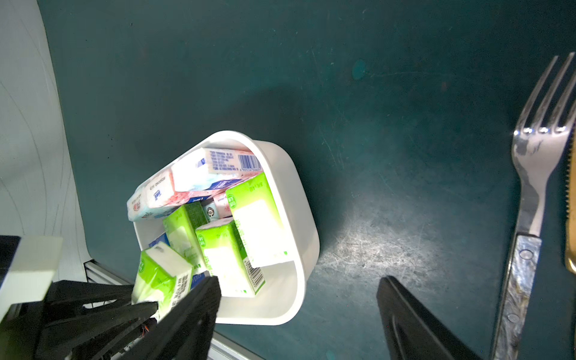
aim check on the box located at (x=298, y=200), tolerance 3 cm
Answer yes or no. Yes
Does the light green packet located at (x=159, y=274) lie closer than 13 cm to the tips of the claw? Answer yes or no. No
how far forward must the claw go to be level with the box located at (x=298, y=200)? ~10.0 cm
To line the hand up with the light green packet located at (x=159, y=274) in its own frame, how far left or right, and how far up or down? Left by 14.0 cm, down by 8.8 cm
